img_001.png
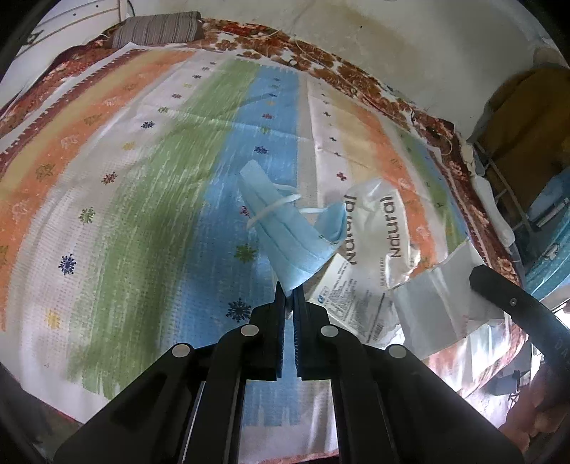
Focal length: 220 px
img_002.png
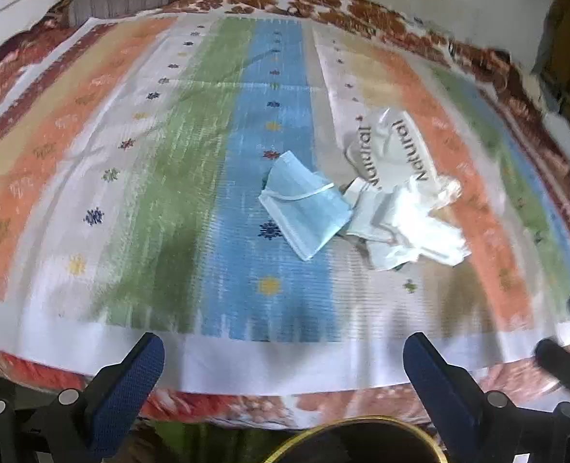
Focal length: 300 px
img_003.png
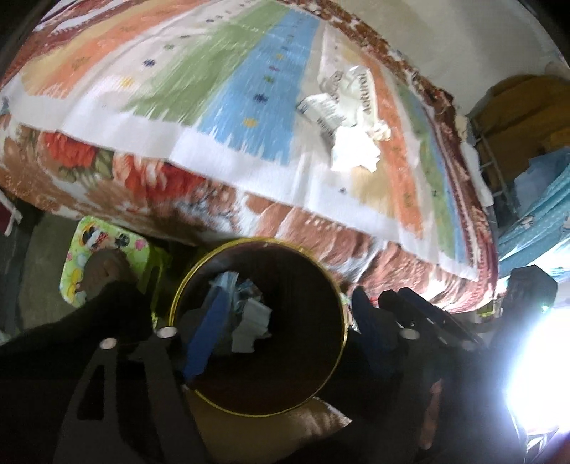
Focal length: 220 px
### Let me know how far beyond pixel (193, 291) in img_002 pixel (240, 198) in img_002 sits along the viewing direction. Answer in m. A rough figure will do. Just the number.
0.07

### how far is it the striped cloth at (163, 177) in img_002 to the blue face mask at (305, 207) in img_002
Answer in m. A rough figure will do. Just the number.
0.17

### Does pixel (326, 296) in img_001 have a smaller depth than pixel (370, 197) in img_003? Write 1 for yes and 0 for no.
1

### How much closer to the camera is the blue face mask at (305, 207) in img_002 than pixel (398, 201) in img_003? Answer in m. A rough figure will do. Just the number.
0.10

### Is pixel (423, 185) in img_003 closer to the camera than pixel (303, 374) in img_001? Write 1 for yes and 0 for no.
0

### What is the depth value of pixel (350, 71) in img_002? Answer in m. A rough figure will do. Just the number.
0.55

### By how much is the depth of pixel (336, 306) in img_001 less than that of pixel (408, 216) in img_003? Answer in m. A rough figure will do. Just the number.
0.18

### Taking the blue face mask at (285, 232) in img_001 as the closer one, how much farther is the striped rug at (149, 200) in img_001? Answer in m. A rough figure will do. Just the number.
0.10

